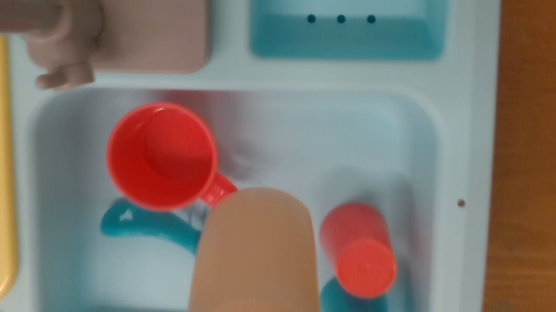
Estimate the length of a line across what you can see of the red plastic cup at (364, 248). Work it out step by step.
Physical span: about 3.5 cm
Edges: (332, 264), (389, 236)
Span in the image = sqrt((389 - 332)^2 + (264 - 236)^2) = 64 px
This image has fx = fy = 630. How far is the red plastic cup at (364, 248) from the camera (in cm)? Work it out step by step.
Distance = focal length * physical span / span in the image = 630 * 3.5 / 64 = 34.5 cm
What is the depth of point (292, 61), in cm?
30.2
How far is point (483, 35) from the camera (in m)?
0.297
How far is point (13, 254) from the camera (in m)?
0.321
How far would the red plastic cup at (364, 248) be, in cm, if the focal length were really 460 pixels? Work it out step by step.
Distance = focal length * physical span / span in the image = 460 * 3.5 / 64 = 25.2 cm
